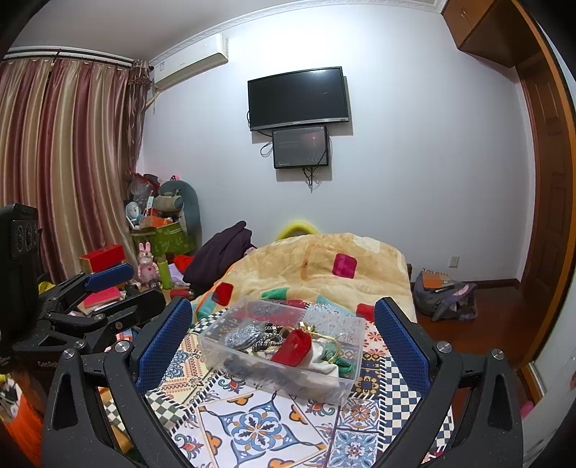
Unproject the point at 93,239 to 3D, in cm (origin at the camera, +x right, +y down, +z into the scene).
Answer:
(-162.9, 0.3, 141.2)

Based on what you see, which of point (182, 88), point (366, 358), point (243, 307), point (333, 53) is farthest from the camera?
point (182, 88)

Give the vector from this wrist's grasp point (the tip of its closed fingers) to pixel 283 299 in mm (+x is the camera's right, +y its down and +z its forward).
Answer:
(5, 151, 544)

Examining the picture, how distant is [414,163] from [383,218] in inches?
18.51

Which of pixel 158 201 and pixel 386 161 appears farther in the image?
pixel 158 201

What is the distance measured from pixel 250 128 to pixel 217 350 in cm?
156.3

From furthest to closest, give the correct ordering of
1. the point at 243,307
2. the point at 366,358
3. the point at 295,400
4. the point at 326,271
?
the point at 326,271, the point at 243,307, the point at 366,358, the point at 295,400

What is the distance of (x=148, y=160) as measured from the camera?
6.466 ft

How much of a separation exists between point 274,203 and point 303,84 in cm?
93.4

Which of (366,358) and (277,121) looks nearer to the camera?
(366,358)

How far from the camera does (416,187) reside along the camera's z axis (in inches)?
52.77

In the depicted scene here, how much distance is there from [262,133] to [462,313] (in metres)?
1.931

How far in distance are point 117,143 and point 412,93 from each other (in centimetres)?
256.6

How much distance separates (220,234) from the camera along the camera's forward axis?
1.171 meters

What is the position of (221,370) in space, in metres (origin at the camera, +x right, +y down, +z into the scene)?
(-0.106, 0.235, 0.335)

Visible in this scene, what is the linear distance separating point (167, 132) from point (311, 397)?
2.327m

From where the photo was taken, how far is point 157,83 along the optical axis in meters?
1.578

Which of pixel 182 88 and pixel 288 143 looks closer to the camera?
pixel 288 143

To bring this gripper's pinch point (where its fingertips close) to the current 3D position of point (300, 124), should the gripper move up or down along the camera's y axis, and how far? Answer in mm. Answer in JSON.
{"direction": "up", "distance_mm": 834}

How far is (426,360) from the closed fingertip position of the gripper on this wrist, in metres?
0.086

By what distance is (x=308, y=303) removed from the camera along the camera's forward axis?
59.6 cm

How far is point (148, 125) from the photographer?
1.860 meters

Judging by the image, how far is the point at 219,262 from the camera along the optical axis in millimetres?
966

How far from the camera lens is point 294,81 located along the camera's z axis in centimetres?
130.5

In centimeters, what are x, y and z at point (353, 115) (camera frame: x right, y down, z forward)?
(50.5, -86.9, 133.2)

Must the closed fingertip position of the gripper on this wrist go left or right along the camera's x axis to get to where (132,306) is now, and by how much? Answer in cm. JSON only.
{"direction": "left", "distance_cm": 9.8}

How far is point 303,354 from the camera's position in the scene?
0.890 feet
